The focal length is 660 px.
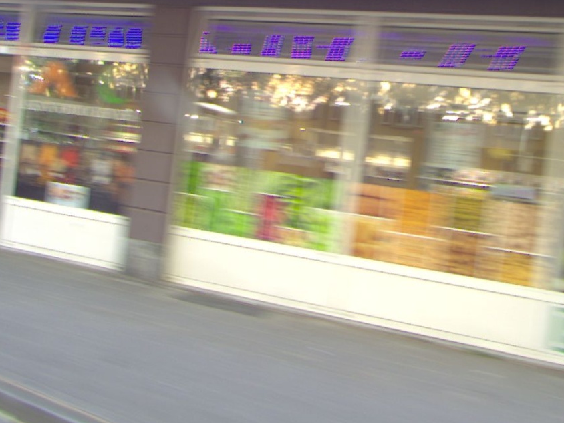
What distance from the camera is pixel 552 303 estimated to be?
5.73 metres

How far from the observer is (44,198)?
8.17m

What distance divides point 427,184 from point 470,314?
12.2m

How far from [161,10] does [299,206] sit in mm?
2646

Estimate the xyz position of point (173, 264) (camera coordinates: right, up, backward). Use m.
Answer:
(-1.18, -0.56, -7.40)

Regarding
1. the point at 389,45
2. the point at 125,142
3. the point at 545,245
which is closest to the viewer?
the point at 545,245

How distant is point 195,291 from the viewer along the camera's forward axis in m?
7.18

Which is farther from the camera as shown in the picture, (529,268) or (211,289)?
(211,289)

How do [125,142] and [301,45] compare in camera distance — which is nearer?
[301,45]

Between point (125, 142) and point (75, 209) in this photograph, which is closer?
point (75, 209)

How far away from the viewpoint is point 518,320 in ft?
19.1

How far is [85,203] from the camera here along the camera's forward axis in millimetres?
7910

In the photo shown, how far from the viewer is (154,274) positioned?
7.32m

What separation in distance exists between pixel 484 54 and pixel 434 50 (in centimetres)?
56

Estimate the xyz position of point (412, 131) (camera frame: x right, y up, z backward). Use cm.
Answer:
(359, 211, -1778)

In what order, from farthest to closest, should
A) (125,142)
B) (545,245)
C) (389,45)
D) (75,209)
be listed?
(125,142)
(75,209)
(389,45)
(545,245)

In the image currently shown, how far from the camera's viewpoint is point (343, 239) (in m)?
6.57

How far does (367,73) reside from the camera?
21.2 ft

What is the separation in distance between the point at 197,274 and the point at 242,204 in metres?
0.92

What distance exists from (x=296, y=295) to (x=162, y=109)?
8.08 ft

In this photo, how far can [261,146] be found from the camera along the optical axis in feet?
22.9

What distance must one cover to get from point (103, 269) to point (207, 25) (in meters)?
2.93

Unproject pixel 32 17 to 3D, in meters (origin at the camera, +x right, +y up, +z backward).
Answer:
(-3.09, 2.33, -8.41)
